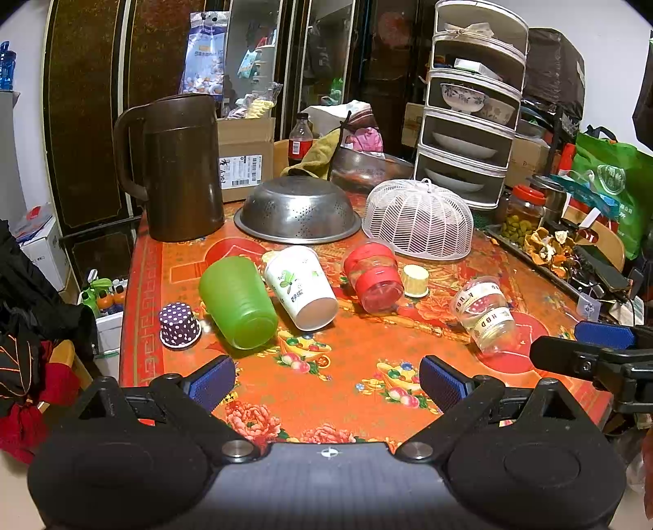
1. Which way in the image would the steel colander need to slide to cover the brown jug, left or right?
left
2. A list sorted from nearest to farthest from the camera puts the brown jug before the green cup at (232, 288). Is that order correct or wrong?
wrong
3. If this image were rotated a full 360 degrees, on which side of the steel colander would the brown jug be, left or right?
left
4. Would a stick that only spans the distance from the camera to the brown jug be long enough to touch the green cup at (232, 288) from the camera?
yes
5. If you cropped rows off the top of the photo one at a time, which of the steel colander or the green cup at (232, 288) would disappear first?
the steel colander
6. If someone claimed the white paper cup at (296, 277) is larger than the brown jug, would they be in error?
yes
